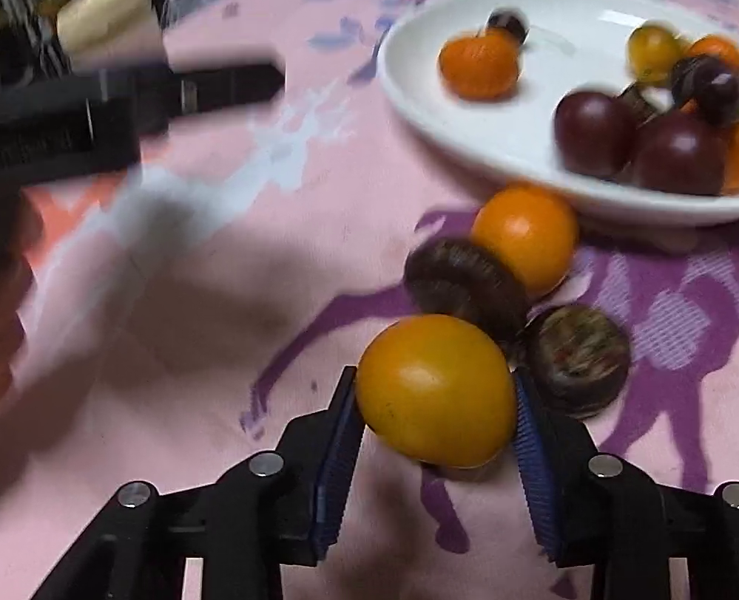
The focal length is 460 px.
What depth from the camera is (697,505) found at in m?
0.064

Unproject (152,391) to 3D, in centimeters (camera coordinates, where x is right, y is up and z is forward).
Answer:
(-8.9, -3.8, 16.9)

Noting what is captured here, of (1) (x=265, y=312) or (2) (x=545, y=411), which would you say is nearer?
(2) (x=545, y=411)

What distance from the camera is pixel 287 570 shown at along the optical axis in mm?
120

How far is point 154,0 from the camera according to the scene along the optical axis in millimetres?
1368

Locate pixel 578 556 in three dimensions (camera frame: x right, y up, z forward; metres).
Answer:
(0.034, -0.045, 0.063)

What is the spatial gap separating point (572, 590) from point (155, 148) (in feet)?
1.082

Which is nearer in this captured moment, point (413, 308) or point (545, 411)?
point (545, 411)

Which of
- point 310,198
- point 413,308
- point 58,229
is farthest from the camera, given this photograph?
point 58,229

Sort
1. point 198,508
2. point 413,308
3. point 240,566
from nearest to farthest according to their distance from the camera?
point 240,566, point 198,508, point 413,308

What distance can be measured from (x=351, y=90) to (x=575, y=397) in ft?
0.758

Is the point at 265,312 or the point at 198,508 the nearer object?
the point at 198,508

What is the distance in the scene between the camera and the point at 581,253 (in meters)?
0.163

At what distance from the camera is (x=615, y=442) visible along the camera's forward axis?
4.80 inches

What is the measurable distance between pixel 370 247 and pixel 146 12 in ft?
0.923

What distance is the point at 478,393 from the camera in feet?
0.339

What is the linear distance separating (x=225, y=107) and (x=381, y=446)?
112 millimetres

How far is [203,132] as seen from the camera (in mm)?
278

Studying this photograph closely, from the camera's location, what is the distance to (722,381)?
120mm

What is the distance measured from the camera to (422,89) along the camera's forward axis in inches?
9.01

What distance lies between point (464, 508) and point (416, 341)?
0.184 feet

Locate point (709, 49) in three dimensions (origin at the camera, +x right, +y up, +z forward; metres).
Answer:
(0.186, 0.140, 0.173)

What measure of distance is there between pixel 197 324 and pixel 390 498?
10.8cm
